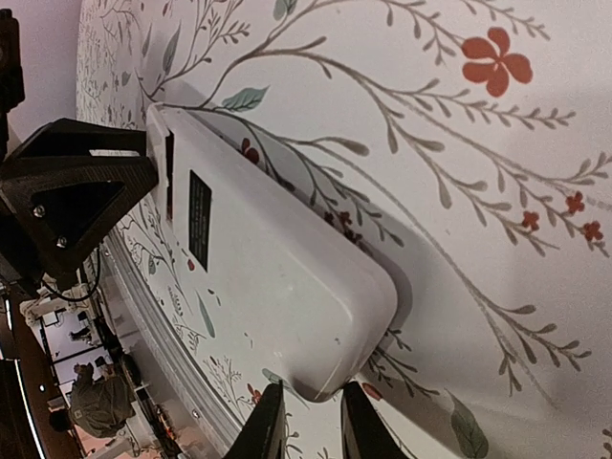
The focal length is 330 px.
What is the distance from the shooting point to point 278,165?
0.342 feet

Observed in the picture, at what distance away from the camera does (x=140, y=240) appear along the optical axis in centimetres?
26.3

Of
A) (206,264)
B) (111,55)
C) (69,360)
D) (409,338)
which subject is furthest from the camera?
(69,360)

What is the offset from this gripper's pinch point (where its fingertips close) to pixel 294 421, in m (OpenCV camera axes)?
(-0.008, 0.043, 0.050)

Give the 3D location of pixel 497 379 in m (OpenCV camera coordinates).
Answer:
(0.047, 0.037, 0.065)

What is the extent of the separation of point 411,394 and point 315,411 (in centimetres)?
5.8

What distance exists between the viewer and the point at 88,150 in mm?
152

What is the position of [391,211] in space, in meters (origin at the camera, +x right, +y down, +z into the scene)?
(0.020, -0.004, 0.078)

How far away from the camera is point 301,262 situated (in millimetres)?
77

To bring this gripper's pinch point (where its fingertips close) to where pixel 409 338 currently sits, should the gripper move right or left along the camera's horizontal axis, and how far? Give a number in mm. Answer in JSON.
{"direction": "right", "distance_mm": 27}

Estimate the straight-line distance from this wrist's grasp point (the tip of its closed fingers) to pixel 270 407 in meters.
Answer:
0.02

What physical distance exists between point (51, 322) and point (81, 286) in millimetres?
3289

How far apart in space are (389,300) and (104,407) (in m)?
2.94

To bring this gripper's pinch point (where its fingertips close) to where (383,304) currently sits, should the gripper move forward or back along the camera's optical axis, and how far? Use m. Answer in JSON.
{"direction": "back", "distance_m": 0.020}

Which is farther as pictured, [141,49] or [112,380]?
[112,380]

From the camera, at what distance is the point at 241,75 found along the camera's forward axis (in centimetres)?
10.7

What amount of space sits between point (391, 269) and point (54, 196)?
157mm

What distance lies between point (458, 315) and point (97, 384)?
10.049ft

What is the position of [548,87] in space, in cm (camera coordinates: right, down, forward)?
(4.4, -2.6, 4.5)

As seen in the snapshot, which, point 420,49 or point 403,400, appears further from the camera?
point 403,400

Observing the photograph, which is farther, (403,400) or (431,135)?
(403,400)

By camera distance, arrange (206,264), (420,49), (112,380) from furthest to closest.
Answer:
(112,380)
(206,264)
(420,49)

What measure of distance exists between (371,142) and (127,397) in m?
2.90

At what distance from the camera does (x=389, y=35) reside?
6.5 centimetres

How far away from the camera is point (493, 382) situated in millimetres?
66

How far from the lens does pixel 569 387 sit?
0.168 feet

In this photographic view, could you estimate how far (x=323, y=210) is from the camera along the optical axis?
0.310ft
